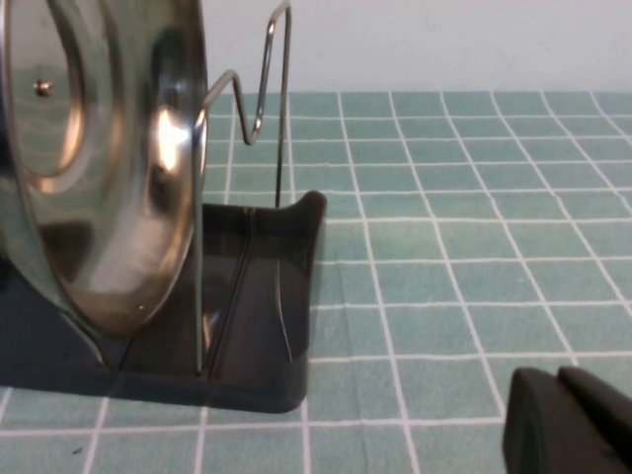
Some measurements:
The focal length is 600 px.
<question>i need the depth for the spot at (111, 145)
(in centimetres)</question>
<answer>35.5 cm.</answer>
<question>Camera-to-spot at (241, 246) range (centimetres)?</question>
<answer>I'd estimate 45.2 cm.</answer>
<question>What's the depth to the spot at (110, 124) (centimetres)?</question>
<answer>About 35.3 cm from the camera.</answer>
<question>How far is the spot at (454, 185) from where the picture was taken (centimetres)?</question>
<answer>53.9 cm from the camera.</answer>
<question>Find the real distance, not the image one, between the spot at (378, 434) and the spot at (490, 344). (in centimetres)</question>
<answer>Somewhere around 10.8 cm.</answer>
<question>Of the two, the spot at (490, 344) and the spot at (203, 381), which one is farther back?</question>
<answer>The spot at (490, 344), it's more distant.</answer>
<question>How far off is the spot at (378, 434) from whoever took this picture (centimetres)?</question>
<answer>Looks like 33.6 cm.</answer>
